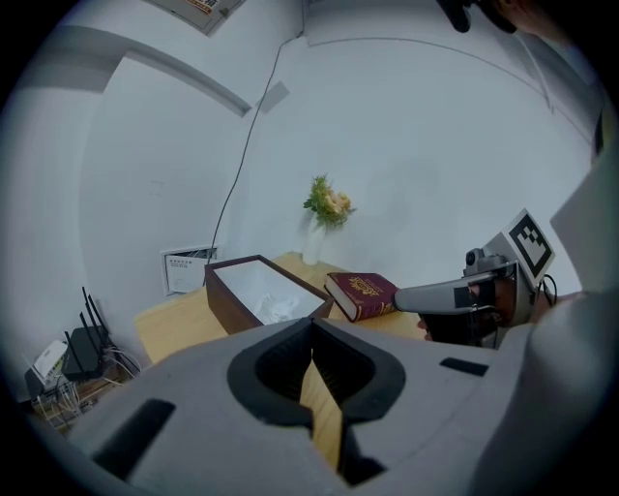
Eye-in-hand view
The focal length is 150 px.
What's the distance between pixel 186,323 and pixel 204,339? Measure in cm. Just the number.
5
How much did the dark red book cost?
I can't tell the book's price from a photo.
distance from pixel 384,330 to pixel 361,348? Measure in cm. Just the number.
31
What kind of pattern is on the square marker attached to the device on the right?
Black and white blocky squares
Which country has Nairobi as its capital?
Kenya
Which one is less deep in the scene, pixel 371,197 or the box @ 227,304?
box @ 227,304
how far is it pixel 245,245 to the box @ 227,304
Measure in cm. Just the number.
67
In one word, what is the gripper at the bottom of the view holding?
Nothing
